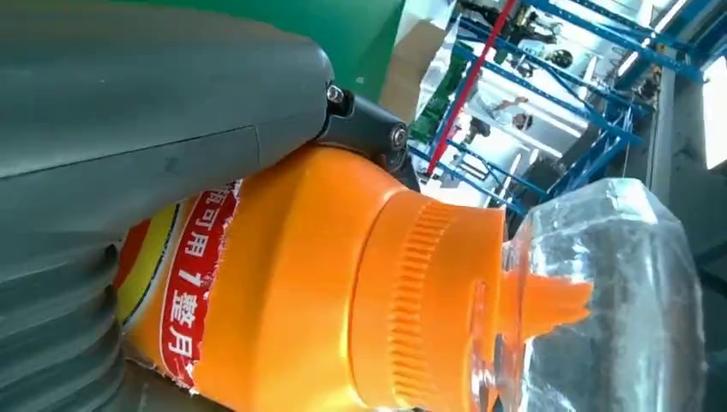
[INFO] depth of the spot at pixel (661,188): 2447 millimeters
